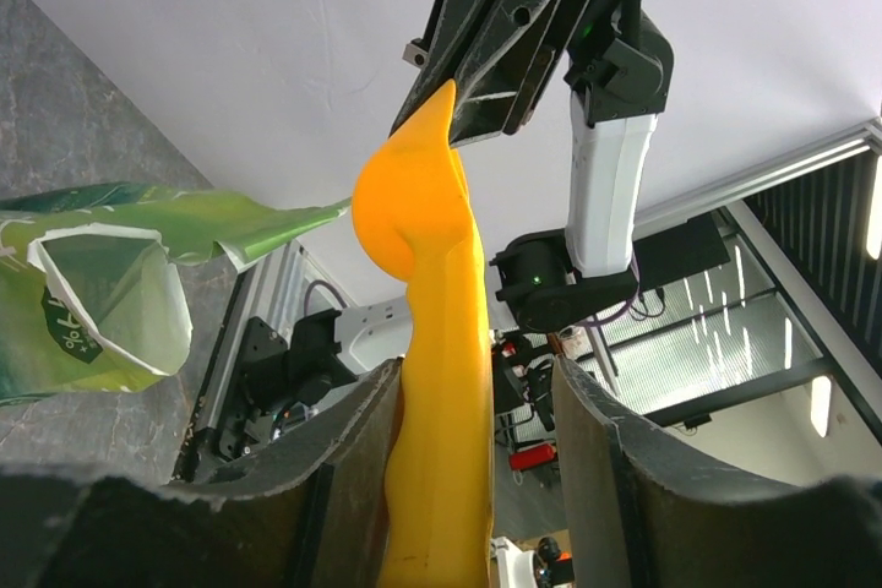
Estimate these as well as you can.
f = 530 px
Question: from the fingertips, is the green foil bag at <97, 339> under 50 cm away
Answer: Yes

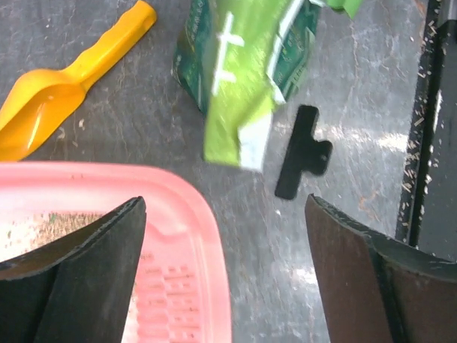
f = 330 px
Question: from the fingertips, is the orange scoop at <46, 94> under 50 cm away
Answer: Yes

